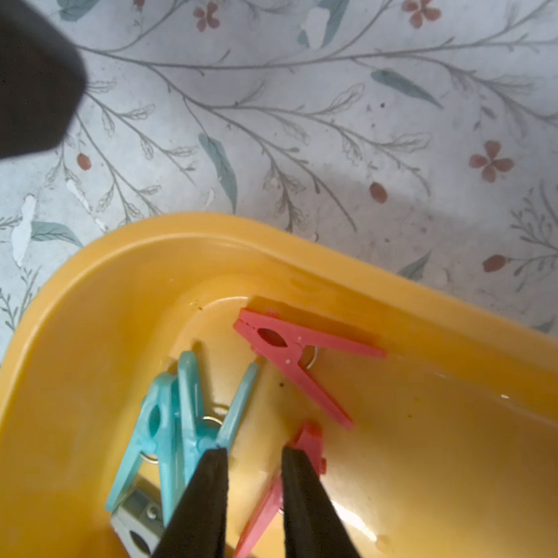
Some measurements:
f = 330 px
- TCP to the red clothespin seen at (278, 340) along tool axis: 38 millimetres
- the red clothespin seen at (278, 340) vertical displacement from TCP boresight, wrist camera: 16 millimetres up
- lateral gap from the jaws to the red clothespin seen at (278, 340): 8 millimetres right
